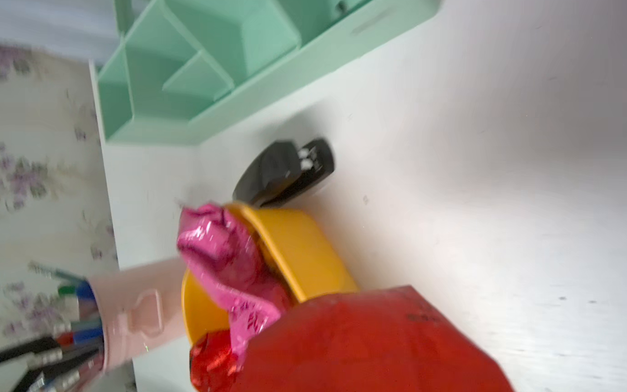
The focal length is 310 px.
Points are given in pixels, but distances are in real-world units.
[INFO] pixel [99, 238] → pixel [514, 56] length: 782mm
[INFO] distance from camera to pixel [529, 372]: 160mm
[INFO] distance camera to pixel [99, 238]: 689mm
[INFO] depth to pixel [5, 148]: 621mm
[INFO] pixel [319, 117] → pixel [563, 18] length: 162mm
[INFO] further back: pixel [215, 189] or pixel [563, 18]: pixel [215, 189]
